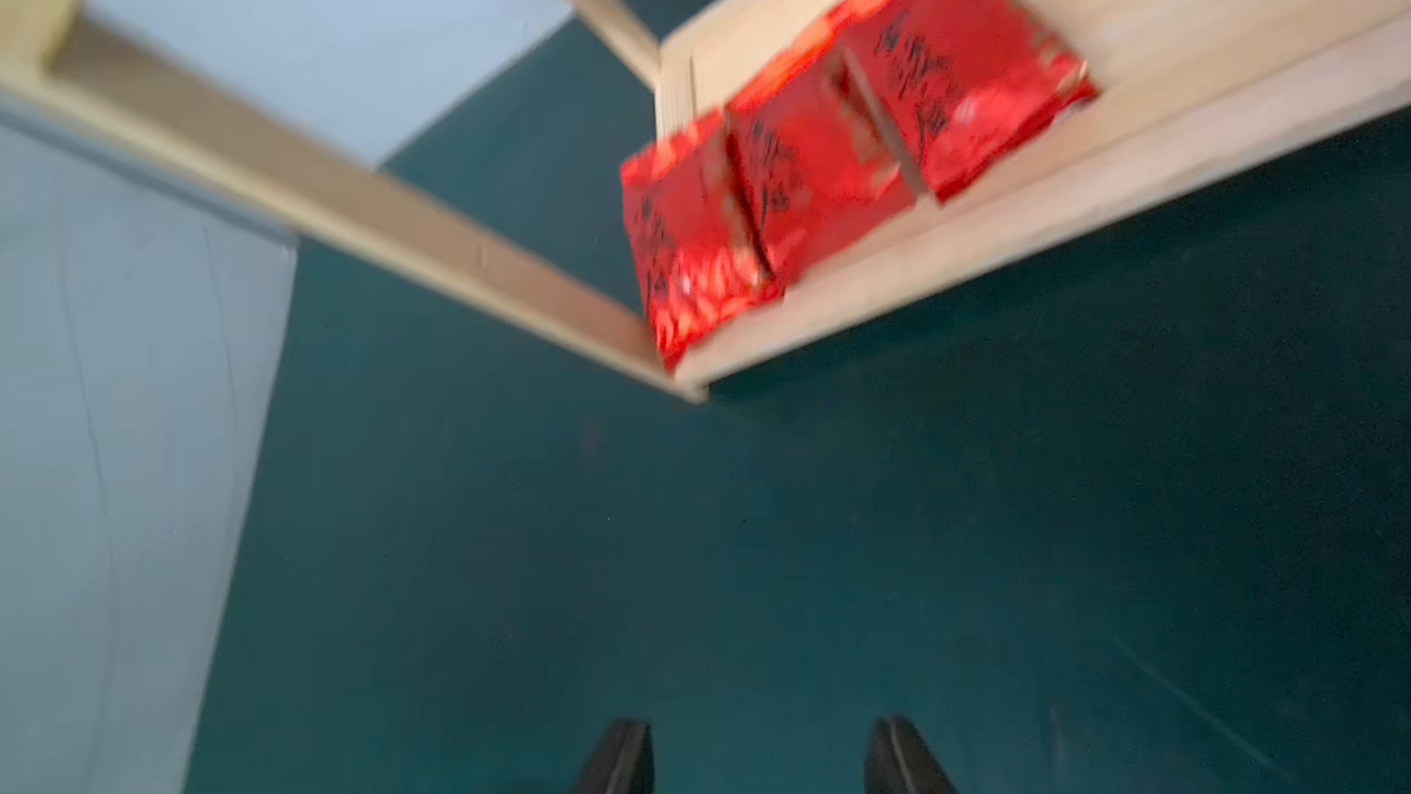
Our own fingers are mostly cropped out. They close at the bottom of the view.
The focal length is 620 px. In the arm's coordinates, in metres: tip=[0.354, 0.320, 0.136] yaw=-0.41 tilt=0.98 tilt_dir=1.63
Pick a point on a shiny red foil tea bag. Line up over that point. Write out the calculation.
Shiny red foil tea bag: pixel (702, 270)
Where the gripper would land: (965, 719)
Offset right in the image ≈ -0.070 m
Offset up in the image ≈ 0.152 m
Image right, in the arm's axes = (cos(yaw), sin(yaw)) = (cos(-0.41), sin(-0.41)) = (0.917, -0.399)
Image up, in the arm's axes = (-sin(yaw), cos(yaw)) = (0.399, 0.917)
Move = offset right · image right + offset up · image up = -0.070 · (0.917, -0.399) + 0.152 · (0.399, 0.917) = (-0.004, 0.167) m
New position = tip + move = (0.354, 0.320) + (-0.004, 0.167) = (0.350, 0.487) m
Length of the move = √((-0.004)² + 0.167²) = 0.167 m
Lined up before moving (within 0.02 m)? 0.167 ≥ 0.02, so no
